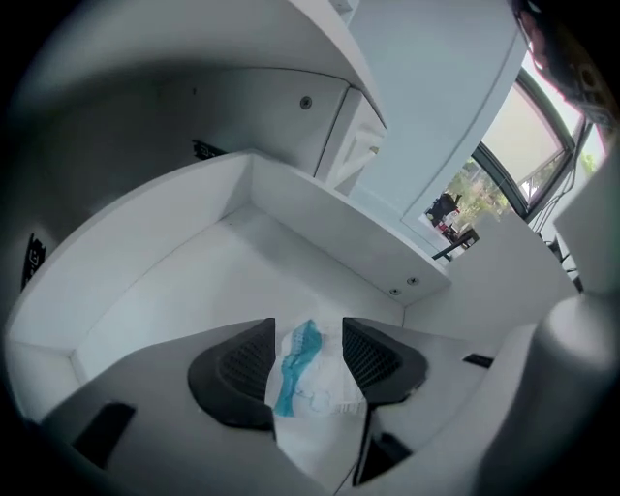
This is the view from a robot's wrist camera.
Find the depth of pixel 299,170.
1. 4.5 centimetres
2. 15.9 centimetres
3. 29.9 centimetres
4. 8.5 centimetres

2. 15.9 centimetres

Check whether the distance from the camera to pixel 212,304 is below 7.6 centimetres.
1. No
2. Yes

1. No

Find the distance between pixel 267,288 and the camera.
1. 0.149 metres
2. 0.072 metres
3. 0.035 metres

1. 0.149 metres

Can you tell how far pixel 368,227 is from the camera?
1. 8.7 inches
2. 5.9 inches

2. 5.9 inches

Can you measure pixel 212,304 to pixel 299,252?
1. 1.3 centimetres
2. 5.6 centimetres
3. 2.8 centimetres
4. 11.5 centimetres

4. 11.5 centimetres

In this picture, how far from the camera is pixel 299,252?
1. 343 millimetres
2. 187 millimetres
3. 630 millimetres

2. 187 millimetres

